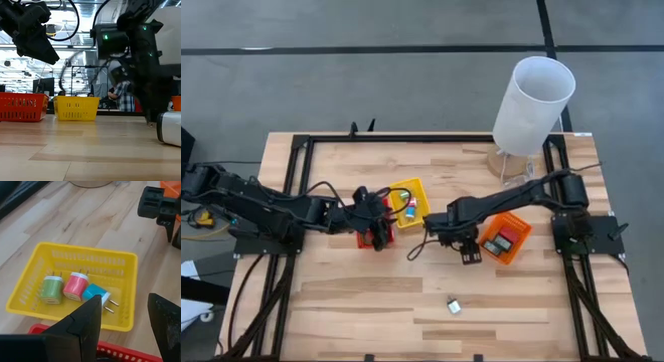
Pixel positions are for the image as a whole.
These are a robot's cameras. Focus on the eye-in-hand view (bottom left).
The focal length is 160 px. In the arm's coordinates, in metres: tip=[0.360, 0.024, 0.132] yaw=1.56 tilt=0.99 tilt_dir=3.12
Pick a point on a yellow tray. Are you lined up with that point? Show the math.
Yellow tray: pixel (112, 275)
Spot straight below the gripper: (118, 347)
Offset right in the picture ≈ -0.007 m
Offset up in the picture ≈ 0.111 m
Picture right, in the arm's axes = (cos(yaw), sin(yaw)) = (cos(1.56), sin(1.56)) = (0.011, 1.000)
Picture up, in the arm's axes = (-sin(yaw), cos(yaw)) = (-1.000, 0.011)
Move = offset right × picture right + offset up × picture up = -0.007 × (0.011, 1.000) + 0.111 × (-1.000, 0.011) = (-0.111, -0.006) m
Target = tip + move = (0.360, 0.024) + (-0.111, -0.006) = (0.249, 0.018) m
Distance to move = √((-0.111)² + (-0.006)²) = 0.111 m
Lined up (within 0.02 m)? 0.111 ≥ 0.02, so no
